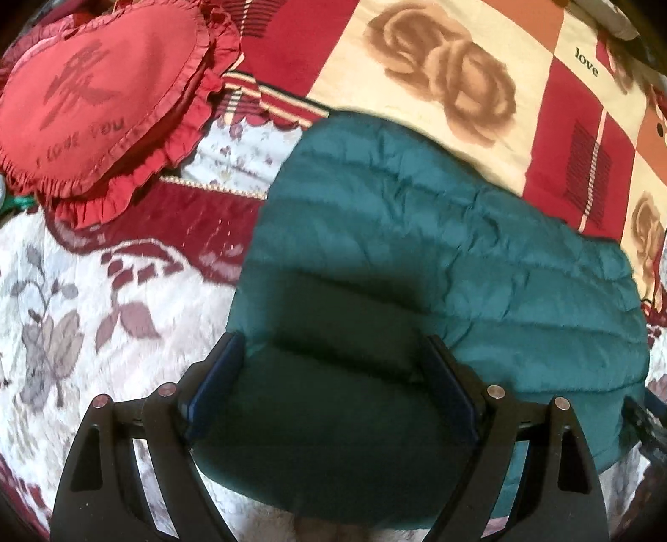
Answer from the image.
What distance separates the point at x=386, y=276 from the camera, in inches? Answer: 5.2
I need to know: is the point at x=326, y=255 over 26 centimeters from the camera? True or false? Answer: false
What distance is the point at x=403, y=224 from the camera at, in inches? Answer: 5.8
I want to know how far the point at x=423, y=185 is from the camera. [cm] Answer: 16.4
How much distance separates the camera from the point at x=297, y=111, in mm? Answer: 244
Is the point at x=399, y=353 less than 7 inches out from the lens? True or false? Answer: true
